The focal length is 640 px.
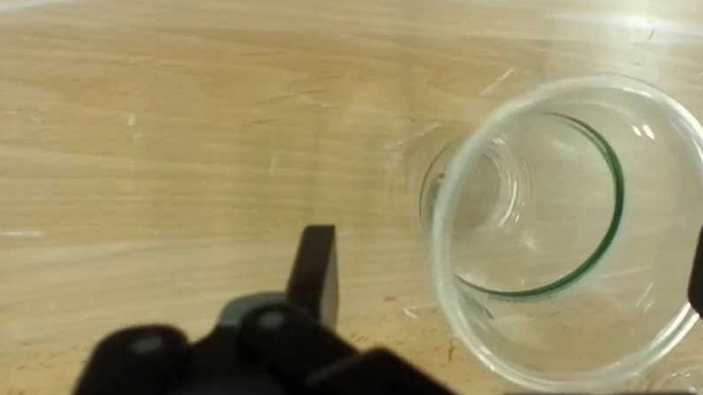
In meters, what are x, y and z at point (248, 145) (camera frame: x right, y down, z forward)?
(-0.042, -0.021, 0.273)

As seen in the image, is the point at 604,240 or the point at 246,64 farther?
the point at 604,240

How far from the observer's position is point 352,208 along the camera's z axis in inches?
11.36

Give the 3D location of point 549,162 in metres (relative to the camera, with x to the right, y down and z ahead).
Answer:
(0.094, -0.016, 0.298)

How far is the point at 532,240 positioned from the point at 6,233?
22.6 centimetres

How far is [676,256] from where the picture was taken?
0.324 m

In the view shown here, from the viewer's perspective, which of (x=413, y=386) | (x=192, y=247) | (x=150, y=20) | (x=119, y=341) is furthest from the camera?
(x=192, y=247)

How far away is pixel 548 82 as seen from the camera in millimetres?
288

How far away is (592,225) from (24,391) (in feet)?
0.882

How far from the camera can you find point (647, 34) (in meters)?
0.292

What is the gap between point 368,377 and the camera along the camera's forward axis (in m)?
0.089

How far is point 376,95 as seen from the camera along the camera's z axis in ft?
0.909

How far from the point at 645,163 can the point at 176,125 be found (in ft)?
0.706

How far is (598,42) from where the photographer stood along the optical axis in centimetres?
28.9

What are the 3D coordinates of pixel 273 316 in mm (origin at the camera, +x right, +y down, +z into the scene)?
(-13, 21, 113)

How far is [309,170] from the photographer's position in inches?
11.05

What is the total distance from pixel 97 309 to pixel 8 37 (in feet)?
0.363

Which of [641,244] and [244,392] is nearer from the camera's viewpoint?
[244,392]

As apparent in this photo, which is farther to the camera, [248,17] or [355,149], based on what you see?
[355,149]

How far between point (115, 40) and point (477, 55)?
5.73 inches

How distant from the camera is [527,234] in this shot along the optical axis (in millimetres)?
306

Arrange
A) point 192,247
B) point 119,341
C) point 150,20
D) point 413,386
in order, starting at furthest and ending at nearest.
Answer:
point 192,247 > point 150,20 > point 119,341 > point 413,386

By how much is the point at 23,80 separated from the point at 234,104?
75mm
